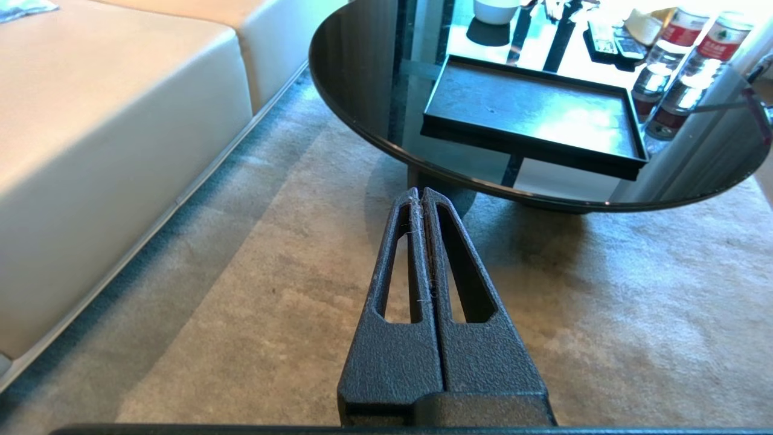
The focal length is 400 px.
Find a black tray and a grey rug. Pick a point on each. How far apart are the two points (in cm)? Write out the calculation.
Black tray: at (538, 115), depth ≈ 69.6 cm
Grey rug: at (208, 342), depth ≈ 84.3 cm
Difference in the image plane ≈ 78.6 cm
Depth difference = 84.3 - 69.6 = 14.7 cm
Straight-line distance = √(difference in the image plane² + depth difference²) = √(78.6² + 14.7²) = 80.0 cm
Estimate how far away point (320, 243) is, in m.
1.035
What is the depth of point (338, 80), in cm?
74.2
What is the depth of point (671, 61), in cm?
82.0
